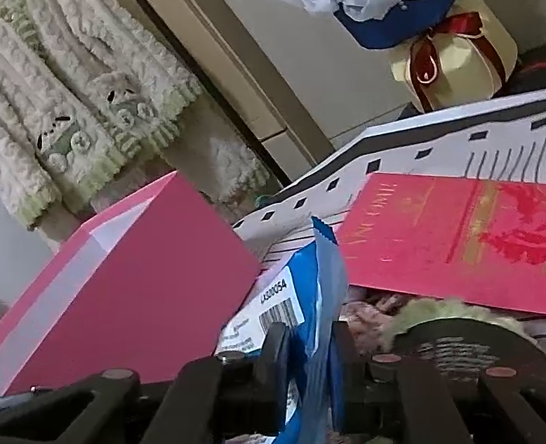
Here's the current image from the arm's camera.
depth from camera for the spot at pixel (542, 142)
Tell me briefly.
Looks like 33.5 cm.
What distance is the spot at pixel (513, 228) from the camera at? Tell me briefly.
Somewhere near 23.4 cm.
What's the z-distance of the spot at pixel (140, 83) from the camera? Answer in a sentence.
I'd estimate 126.4 cm.
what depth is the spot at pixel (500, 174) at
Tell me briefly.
Roughly 33.3 cm.
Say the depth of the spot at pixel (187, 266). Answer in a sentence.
I'd estimate 39.0 cm.
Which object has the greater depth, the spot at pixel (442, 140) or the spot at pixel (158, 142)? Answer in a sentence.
The spot at pixel (158, 142) is more distant.
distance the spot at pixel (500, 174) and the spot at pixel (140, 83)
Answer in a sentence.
It's about 109.9 cm.
